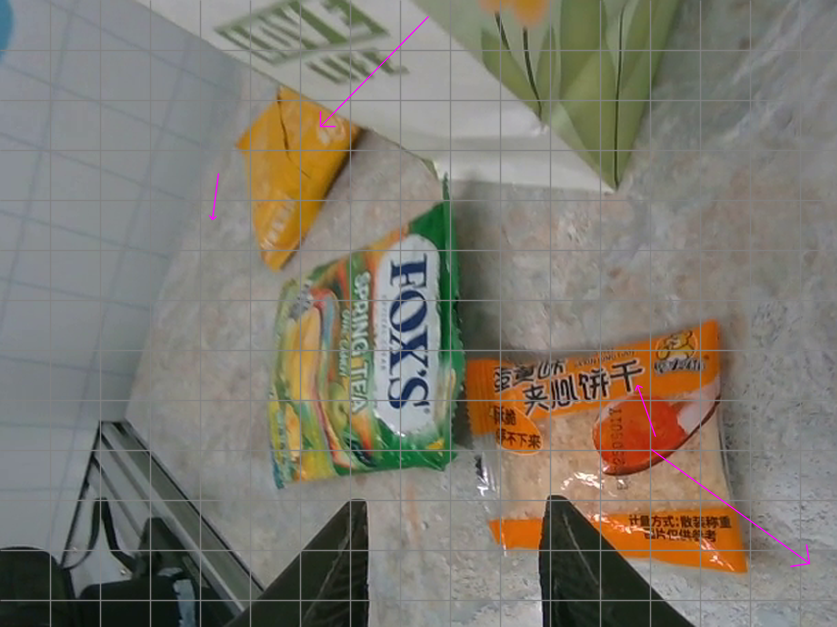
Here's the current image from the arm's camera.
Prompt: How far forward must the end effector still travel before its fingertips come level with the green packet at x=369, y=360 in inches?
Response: Something like 6.1 inches.

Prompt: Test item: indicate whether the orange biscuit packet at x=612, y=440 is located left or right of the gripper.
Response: The orange biscuit packet at x=612, y=440? right.

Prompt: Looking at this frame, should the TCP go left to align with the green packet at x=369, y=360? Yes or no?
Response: Yes.

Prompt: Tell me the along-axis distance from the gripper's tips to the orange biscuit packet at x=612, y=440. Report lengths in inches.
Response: Approximately 3.0 inches.

